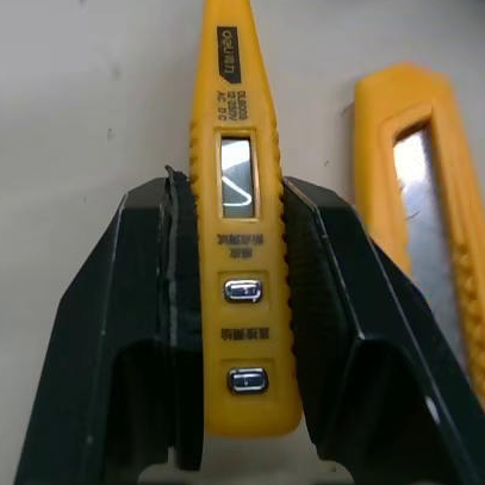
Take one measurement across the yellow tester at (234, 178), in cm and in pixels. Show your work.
Real span: about 1.7 cm
Edges: (191, 181), (280, 176)
Apparent span = sqrt((280 - 191)^2 + (181 - 176)^2) = 89 px
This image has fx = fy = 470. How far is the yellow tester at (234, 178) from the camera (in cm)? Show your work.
Distance from the camera = focal length * real span / apparent span = 470 * 1.7 / 89 = 9.0 cm
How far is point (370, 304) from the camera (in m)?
0.061
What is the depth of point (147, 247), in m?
0.065
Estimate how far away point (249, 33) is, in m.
0.098
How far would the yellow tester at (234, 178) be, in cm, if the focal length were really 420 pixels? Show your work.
Distance from the camera = focal length * real span / apparent span = 420 * 1.7 / 89 = 8.0 cm
